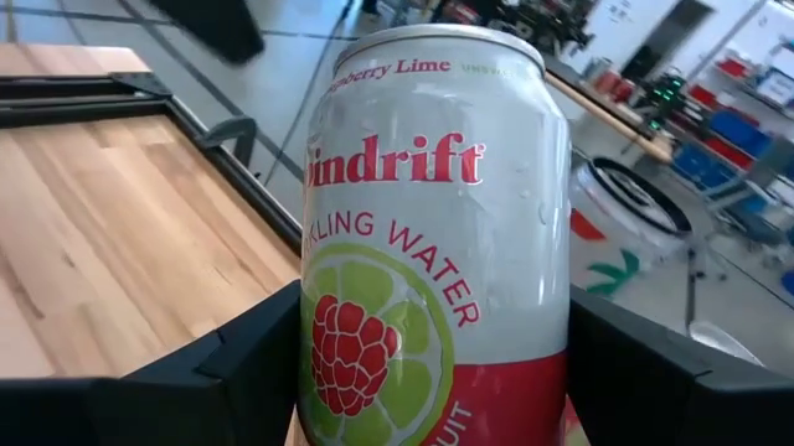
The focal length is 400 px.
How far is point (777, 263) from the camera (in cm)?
400.6
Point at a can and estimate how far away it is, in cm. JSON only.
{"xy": [433, 236], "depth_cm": 7.6}
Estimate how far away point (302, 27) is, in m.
3.387
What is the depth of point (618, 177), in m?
0.194
